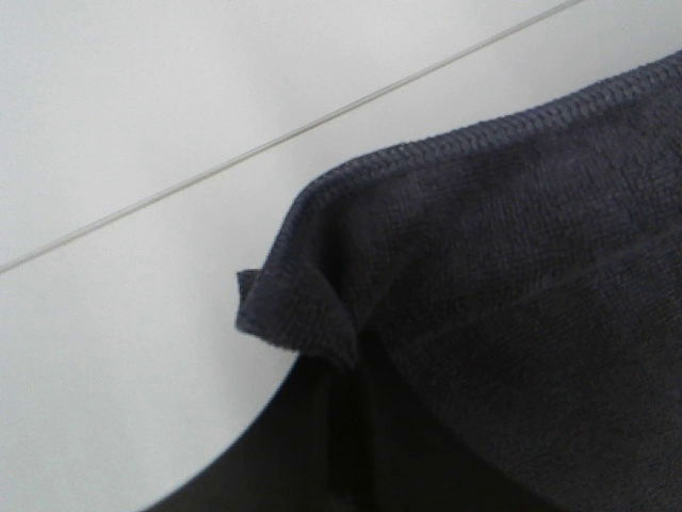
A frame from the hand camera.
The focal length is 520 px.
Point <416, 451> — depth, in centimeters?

7.2

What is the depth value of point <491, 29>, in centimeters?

30.8

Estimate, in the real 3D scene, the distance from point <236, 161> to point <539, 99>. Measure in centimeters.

17.1

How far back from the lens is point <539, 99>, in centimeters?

29.1

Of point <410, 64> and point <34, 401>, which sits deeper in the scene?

point <410, 64>

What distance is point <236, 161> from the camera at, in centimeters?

29.4

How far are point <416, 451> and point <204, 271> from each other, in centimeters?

21.9

